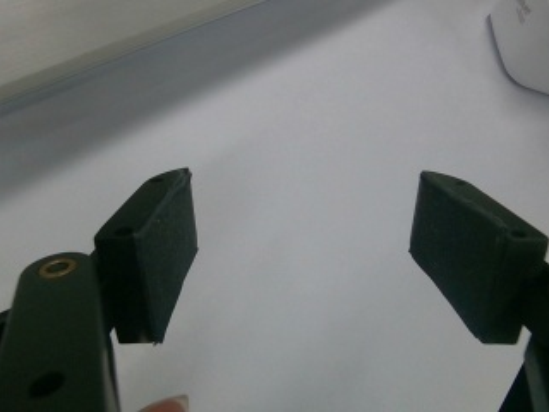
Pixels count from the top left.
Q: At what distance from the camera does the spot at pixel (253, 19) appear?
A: ~26.5 centimeters
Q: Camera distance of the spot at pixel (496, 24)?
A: ~33.9 centimeters
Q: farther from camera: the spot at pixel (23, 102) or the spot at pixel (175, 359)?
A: the spot at pixel (23, 102)
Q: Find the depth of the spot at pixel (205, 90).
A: ~22.9 centimeters
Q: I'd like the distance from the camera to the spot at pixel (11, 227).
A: ~16.8 centimeters
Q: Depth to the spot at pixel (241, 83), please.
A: ~24.0 centimeters
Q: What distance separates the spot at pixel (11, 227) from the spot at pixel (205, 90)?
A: ~12.7 centimeters
